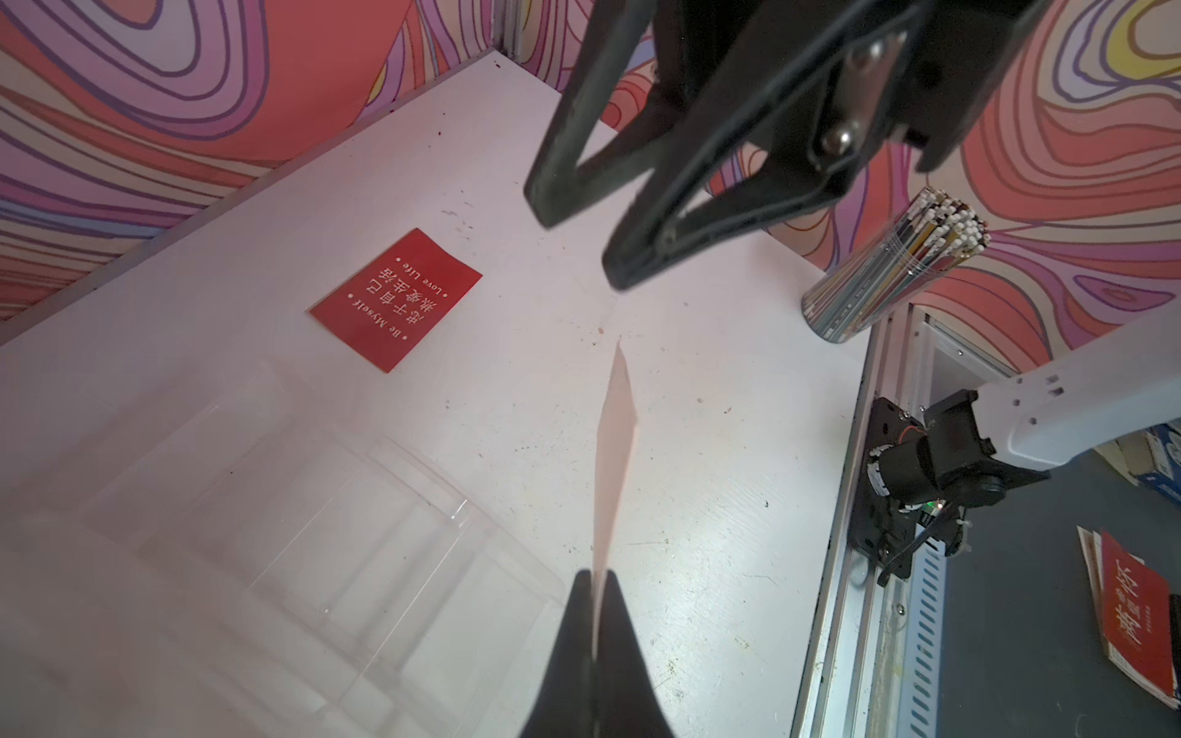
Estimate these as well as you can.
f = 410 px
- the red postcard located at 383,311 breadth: 9.6 centimetres
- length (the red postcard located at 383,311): 14.2 centimetres
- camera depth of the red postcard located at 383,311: 42.1 centimetres
